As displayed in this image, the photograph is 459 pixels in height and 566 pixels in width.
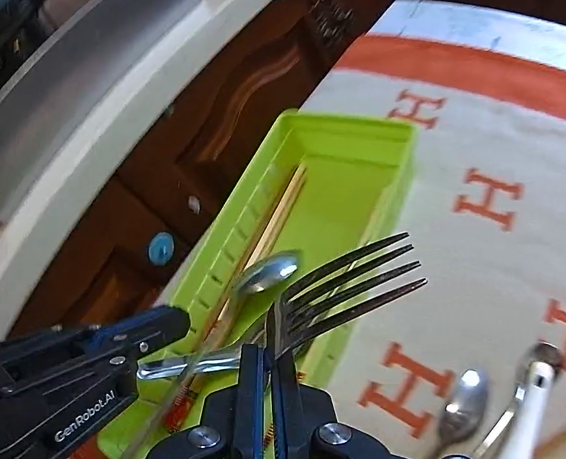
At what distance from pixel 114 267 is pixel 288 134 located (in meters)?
0.25

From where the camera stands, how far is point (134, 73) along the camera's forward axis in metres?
0.39

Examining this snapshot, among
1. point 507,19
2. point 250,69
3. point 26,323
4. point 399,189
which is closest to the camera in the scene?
point 399,189

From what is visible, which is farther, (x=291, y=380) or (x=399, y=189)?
(x=399, y=189)

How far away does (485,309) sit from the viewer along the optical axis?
228 mm

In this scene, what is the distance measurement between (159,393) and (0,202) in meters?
0.25

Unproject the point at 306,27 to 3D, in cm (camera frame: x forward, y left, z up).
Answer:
(54.3, -3.8, 30.2)

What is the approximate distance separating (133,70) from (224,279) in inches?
10.23

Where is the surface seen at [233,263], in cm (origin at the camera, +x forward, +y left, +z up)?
(30.6, 3.8, -2.6)

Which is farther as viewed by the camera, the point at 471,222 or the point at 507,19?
the point at 507,19

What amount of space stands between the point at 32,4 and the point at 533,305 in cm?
60.9

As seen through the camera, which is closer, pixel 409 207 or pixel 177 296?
pixel 177 296

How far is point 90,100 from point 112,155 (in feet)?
0.26

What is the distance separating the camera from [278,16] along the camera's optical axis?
1.610 feet

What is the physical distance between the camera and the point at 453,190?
28.3cm

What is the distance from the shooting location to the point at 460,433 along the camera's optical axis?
19.0 centimetres

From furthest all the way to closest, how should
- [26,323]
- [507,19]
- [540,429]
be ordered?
[507,19] > [26,323] > [540,429]

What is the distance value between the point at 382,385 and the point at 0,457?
20.8 cm

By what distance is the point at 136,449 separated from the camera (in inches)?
9.31

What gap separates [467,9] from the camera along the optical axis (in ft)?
1.33

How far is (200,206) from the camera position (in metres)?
0.49

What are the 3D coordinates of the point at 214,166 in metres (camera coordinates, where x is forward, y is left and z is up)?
(0.497, 0.086, 0.080)

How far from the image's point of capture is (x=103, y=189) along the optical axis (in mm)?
378
